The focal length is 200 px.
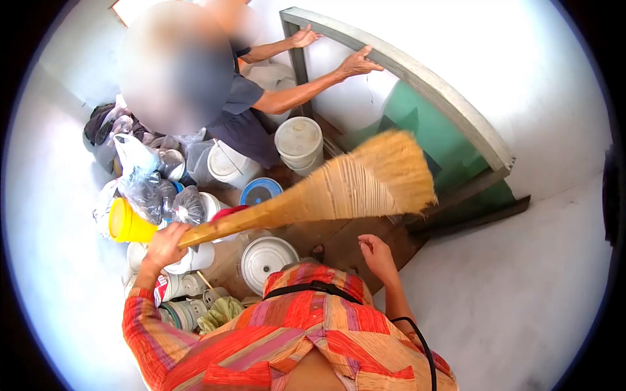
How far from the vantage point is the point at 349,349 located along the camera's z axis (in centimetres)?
18.7

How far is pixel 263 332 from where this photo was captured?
8.17 inches

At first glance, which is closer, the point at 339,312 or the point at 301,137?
the point at 339,312

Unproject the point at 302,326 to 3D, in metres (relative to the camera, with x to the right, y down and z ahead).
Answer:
(-0.014, 0.177, 0.230)

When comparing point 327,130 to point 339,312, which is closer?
point 339,312

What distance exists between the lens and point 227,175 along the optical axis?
1231 mm

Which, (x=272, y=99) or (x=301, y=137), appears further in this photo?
(x=301, y=137)

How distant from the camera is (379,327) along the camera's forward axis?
231 mm

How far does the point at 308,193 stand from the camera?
436 mm

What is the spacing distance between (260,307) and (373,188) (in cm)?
36.3

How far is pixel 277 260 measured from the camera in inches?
44.70

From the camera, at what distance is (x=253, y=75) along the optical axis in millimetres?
1207

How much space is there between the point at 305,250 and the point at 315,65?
1254mm

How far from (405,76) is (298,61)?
0.675 metres

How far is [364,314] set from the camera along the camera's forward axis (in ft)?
0.852

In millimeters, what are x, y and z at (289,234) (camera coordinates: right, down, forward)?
(-162, 274, 1400)

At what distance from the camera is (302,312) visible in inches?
10.55

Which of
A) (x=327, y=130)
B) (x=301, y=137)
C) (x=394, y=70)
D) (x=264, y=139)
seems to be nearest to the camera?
(x=394, y=70)

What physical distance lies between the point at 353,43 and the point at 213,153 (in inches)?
44.95

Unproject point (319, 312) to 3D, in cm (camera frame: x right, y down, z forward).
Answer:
(1.0, 18.1, 27.4)

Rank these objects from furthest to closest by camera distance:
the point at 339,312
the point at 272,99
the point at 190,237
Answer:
the point at 272,99
the point at 190,237
the point at 339,312

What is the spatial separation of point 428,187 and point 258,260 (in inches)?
40.00

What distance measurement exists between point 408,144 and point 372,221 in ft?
3.200
